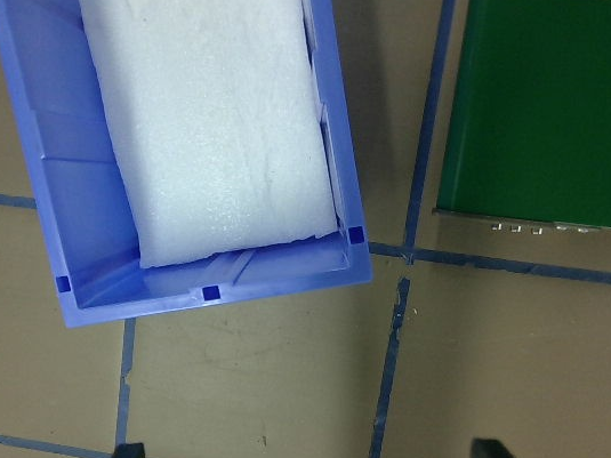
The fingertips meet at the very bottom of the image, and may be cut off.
Say the move that gets the fingers lined up with the white foam @ 204,73. -> Left by 60 mm; up by 177 mm.
The white foam @ 204,73: how far in front of the fingers, along the direction the hand points? -> Around 279 mm.
